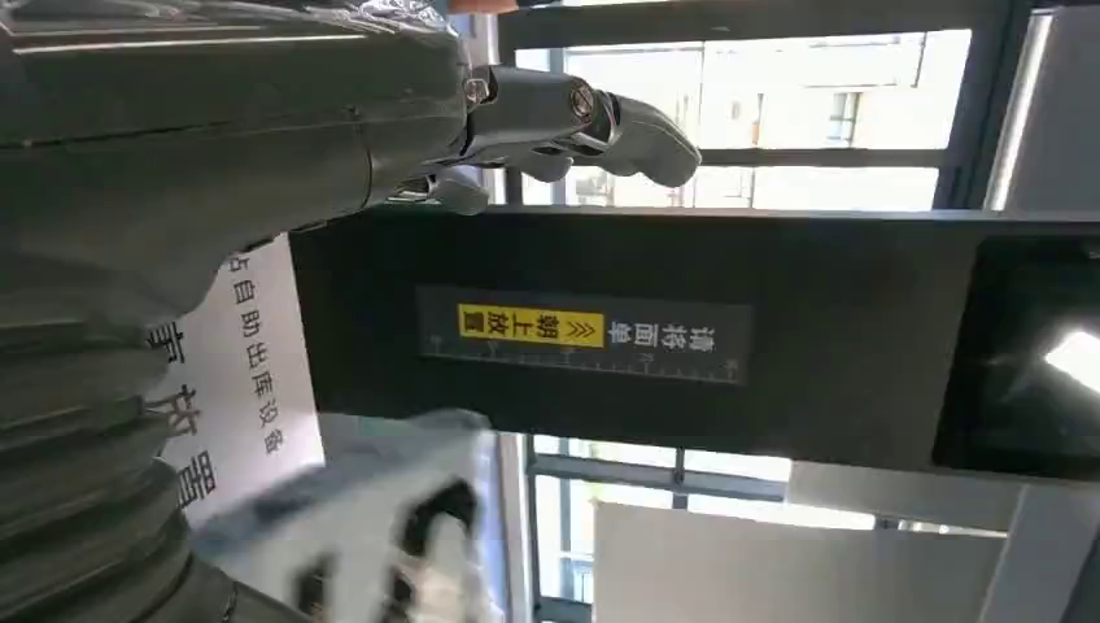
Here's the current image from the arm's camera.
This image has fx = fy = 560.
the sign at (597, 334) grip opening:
4.6 centimeters
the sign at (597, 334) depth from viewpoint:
33.7 centimeters
